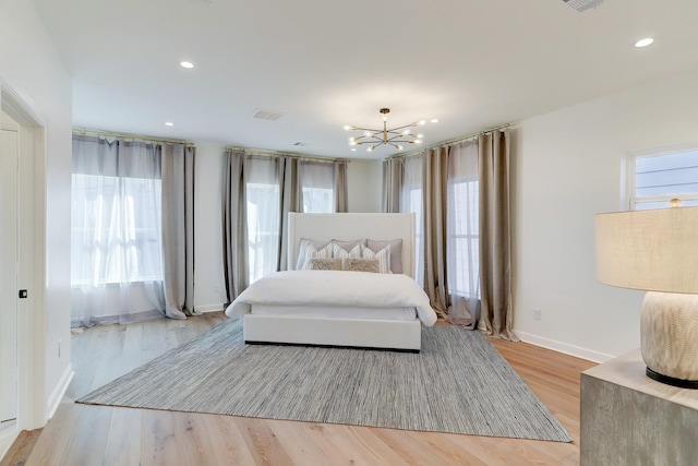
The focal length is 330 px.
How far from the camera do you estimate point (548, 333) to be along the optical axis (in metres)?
3.60

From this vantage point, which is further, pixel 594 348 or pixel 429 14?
pixel 594 348

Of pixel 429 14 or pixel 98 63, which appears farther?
pixel 98 63

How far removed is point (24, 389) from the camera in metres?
2.03

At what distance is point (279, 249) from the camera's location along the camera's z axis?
5395mm

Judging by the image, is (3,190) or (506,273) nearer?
(3,190)

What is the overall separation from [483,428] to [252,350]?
7.43 ft

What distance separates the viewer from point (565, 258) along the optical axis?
346 centimetres

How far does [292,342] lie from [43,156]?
2.56m

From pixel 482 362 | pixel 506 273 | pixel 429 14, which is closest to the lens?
pixel 429 14

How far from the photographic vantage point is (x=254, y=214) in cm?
533

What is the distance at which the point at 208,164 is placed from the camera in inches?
198

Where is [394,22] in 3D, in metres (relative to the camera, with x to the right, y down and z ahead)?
(0.28, -1.29, 2.01)

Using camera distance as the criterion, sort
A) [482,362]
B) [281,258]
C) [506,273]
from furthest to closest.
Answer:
[281,258] > [506,273] > [482,362]

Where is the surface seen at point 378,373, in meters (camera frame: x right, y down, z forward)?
(0.26, 1.24, 2.87)

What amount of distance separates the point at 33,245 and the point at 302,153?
4058mm

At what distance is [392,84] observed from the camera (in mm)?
2881

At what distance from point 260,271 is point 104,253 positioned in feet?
6.89

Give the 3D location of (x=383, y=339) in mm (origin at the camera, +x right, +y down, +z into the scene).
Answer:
(353, 1098, 3355)

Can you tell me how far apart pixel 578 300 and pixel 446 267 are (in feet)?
5.46

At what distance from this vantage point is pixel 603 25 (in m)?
2.03

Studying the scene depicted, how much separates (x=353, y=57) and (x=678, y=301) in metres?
2.30

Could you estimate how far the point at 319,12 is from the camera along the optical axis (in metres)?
1.93
